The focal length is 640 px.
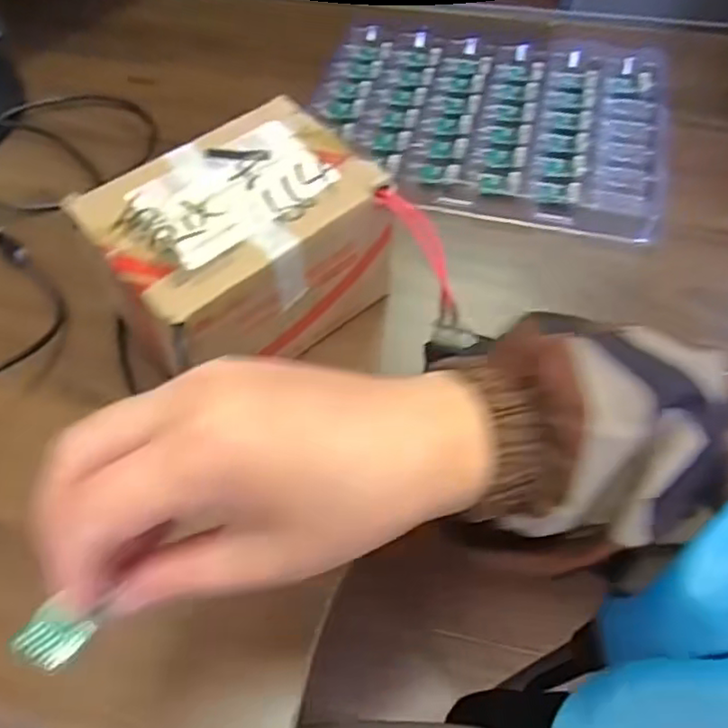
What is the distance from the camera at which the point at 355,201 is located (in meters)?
0.33

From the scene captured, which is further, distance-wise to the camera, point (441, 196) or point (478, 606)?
point (478, 606)

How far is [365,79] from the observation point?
53.3 cm

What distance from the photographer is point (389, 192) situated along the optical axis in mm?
343

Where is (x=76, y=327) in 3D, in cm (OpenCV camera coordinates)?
(-18.5, -2.3, 41.0)

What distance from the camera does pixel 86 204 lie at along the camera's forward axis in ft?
1.07

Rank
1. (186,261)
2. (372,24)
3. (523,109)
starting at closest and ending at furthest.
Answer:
(186,261) < (523,109) < (372,24)

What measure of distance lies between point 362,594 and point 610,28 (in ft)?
2.80

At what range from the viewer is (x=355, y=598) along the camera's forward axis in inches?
41.25

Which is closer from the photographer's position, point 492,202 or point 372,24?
point 492,202

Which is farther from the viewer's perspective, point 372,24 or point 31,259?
point 372,24

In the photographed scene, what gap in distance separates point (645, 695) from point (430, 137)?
1.321 feet

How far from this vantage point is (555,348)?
0.675 ft

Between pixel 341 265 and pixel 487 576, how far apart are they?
730 mm

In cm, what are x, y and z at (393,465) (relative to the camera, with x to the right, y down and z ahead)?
(0.8, 2.8, 17.9)

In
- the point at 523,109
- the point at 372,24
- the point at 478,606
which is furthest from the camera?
the point at 478,606

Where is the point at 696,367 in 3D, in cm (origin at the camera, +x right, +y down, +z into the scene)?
(11.2, 0.1, 21.6)

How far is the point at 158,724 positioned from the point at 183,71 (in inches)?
20.18

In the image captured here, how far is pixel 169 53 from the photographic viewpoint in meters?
0.58

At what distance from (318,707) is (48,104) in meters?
0.97

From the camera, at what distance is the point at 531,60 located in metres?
0.54

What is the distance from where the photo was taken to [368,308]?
1.351 feet

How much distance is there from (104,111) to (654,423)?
0.50 metres
